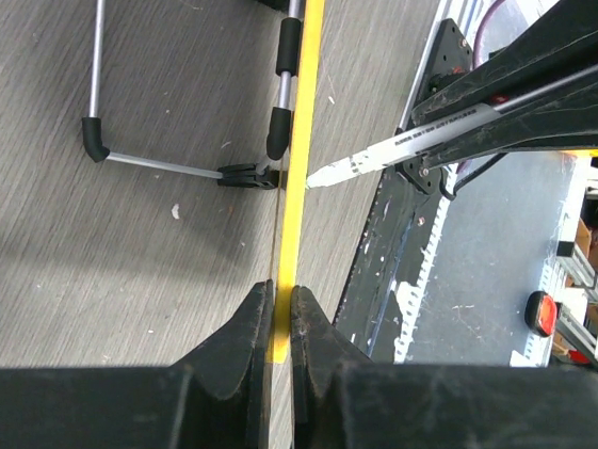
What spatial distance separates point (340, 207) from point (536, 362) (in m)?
0.559

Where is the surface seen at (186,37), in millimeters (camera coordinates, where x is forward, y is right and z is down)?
(318, -78, -128)

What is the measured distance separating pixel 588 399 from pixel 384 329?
470 millimetres

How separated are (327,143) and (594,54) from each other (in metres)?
0.287

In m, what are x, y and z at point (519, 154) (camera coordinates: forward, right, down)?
(0.706, 0.333, -0.106)

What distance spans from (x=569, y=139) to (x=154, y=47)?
0.249 metres

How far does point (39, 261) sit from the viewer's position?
0.849 feet

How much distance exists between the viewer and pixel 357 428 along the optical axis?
1.21 inches

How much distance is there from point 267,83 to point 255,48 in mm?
28

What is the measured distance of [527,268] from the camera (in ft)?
2.443

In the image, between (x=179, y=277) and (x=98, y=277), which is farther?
(x=179, y=277)

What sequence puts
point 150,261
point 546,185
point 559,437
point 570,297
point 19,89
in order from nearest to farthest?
1. point 559,437
2. point 19,89
3. point 150,261
4. point 546,185
5. point 570,297

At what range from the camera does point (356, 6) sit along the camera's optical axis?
440 mm

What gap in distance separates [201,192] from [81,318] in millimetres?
116

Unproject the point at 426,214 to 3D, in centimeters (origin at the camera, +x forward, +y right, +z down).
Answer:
(53.4, 14.6, -1.1)

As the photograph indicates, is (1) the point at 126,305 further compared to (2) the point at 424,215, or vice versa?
(2) the point at 424,215

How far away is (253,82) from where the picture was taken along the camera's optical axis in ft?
1.176

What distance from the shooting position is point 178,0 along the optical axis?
0.312 m

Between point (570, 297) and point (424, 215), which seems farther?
point (570, 297)

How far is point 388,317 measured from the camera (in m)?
0.490

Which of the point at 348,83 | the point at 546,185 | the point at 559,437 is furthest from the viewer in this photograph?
the point at 546,185

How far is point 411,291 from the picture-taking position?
52.0 cm

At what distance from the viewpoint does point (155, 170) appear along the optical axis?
30.5cm
